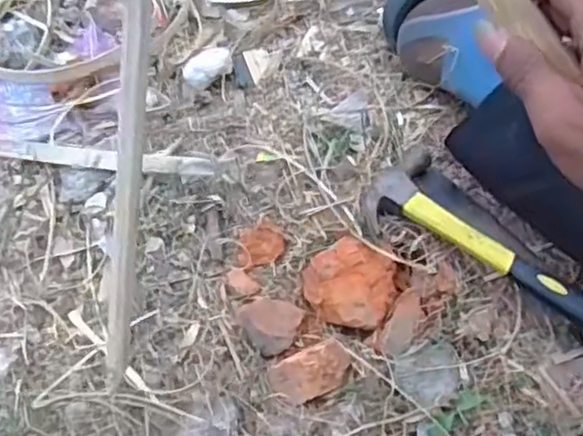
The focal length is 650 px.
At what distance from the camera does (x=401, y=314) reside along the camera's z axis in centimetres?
50.6

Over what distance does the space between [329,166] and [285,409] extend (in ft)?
0.69

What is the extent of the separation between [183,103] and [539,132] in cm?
40.6

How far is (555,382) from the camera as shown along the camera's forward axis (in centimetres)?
48.7

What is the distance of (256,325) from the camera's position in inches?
19.83

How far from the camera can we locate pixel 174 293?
1.784 ft

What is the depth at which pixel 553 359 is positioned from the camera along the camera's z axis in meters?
0.49

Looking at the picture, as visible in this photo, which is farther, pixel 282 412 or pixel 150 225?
pixel 150 225

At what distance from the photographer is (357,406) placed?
0.49 meters

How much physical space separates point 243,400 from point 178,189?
19.6 centimetres

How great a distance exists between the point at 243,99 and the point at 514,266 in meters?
0.29

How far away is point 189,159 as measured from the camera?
0.56 m

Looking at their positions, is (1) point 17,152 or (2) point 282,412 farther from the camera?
(1) point 17,152

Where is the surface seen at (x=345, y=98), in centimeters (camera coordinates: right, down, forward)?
(5.1, -11.3, 61.5)

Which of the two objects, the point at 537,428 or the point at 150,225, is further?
the point at 150,225

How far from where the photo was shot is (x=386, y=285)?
51.5 centimetres

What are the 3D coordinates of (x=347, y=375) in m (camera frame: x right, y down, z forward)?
(0.042, 0.119, 0.496)

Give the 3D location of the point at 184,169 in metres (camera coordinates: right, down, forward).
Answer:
(-0.091, -0.041, 0.551)

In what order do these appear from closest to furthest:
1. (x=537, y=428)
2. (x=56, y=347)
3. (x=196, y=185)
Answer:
(x=537, y=428), (x=56, y=347), (x=196, y=185)

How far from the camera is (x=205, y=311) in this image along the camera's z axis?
20.74 inches

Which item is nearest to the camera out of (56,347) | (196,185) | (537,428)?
(537,428)

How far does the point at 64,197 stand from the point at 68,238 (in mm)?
40

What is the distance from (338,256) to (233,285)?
0.09 m
